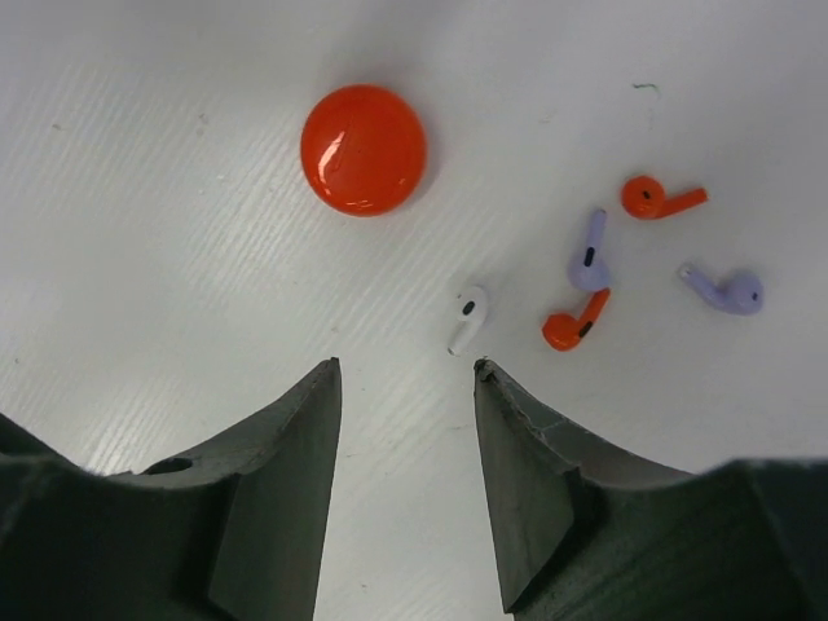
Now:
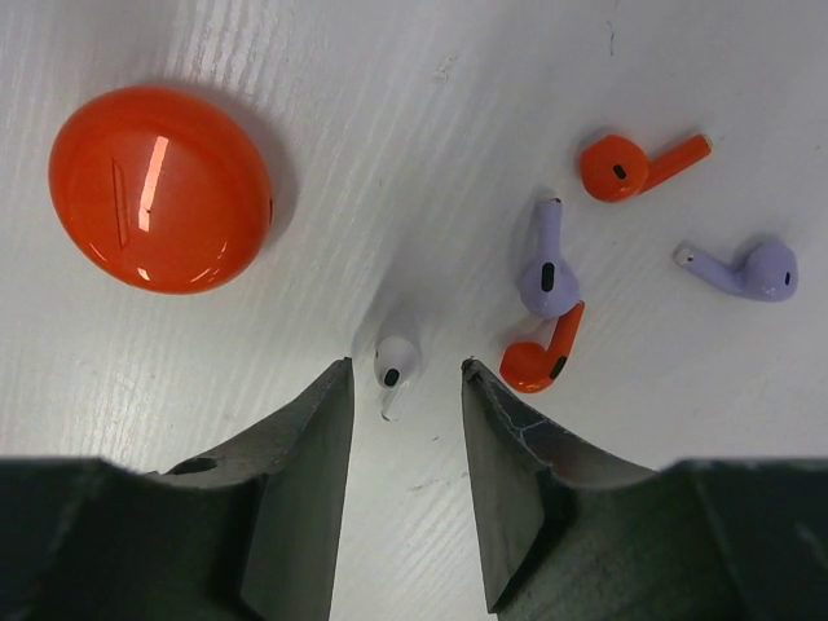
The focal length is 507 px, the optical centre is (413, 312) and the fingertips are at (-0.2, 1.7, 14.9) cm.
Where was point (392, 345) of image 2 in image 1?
[473, 289]
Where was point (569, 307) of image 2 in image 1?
[600, 288]
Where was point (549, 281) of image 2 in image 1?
[589, 260]
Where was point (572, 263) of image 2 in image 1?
[607, 260]
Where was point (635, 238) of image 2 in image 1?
[652, 251]
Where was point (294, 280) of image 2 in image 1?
[416, 231]
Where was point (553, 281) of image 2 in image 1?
[592, 261]
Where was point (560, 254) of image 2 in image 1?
[600, 250]
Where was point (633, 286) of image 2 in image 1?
[646, 287]
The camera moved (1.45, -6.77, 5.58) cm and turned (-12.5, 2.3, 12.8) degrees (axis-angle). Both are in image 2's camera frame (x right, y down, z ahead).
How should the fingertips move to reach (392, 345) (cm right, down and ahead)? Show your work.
In image 1: (473, 289)
Lens distortion: small
Without the rotation = (473, 289) rotated by (12.5, -2.3, -12.8) degrees = (435, 165)
Shift in y = 165 - 345 = -180 px
Pixels from centre = 165 - 312 = -147 px
Depth = (focal length · move down - pixels from centre · move ahead) / shift = (507 · (-6.77) - (-147) · 5.58) / (-180) = (-3432.39 - (-820.26)) / (-180) = -2612.13 / (-180) = 14.5 cm
Right of the camera = (x - centre x) · depth / focal length = (392 - 413) · 14.5 / 507 = -0.6 cm
Down from the camera = (y - centre y) · depth / focal length = (345 - 312) · 14.5 / 507 = 0.9 cm
From the fingertips = (right, down, depth) - fingertips = (-0.6, 0.9, 14.5) - (-0.2, 1.7, 14.9) = (-0.4, -0.8, -0.4) cm
If I closed now, would that point be between the fingertips? yes
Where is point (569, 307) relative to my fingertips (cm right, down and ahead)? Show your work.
In image 1: (600, 288)
Lens distortion: small
Without the rotation = (600, 288) rotated by (12.5, -2.3, -12.8) degrees = (562, 136)
Shift in y = 136 - 307 = -171 px
Pixels from centre = 136 - 312 = -176 px
Depth = (focal length · move down - pixels from centre · move ahead) / shift = (507 · (-6.77) - (-176) · 5.58) / (-171) = (-3432.39 - (-982.08)) / (-171) = -2450.31 / (-171) = 14.3 cm
Right of the camera = (x - centre x) · depth / focal length = (569 - 413) · 14.3 / 507 = 4.4 cm
Down from the camera = (y - centre y) · depth / focal length = (307 - 312) · 14.3 / 507 = -0.1 cm
From the fingertips = (right, down, depth) - fingertips = (4.4, -0.1, 14.3) - (-0.2, 1.7, 14.9) = (4.6, -1.8, -0.6) cm
If I closed now, would that point be between the fingertips? maybe
